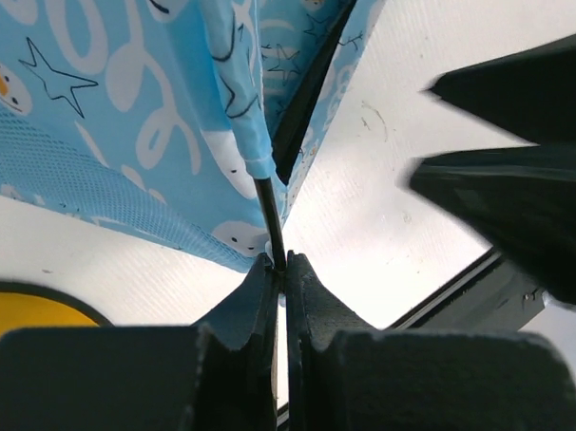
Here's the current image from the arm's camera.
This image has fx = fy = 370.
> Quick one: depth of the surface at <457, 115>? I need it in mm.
The camera is 396 mm from the surface at <457, 115>.
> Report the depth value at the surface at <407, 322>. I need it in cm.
Roughly 46.0 cm.
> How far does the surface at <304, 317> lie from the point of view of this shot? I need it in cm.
That's 8.3 cm.
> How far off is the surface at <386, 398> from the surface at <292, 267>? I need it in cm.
Around 9.5 cm.
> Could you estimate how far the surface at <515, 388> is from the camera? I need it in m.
That's 0.030 m.
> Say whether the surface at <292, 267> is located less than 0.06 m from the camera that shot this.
Nope
